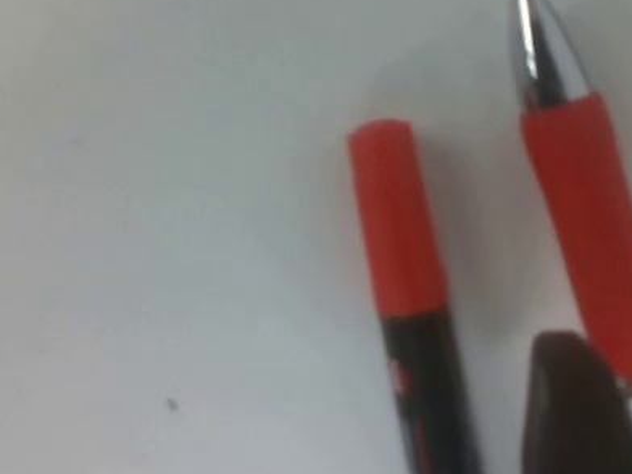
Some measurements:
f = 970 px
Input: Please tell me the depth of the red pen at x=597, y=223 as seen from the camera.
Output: 13.3 centimeters
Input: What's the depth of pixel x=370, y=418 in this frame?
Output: 14.2 centimeters
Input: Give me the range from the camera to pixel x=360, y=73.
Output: 13.8 centimeters
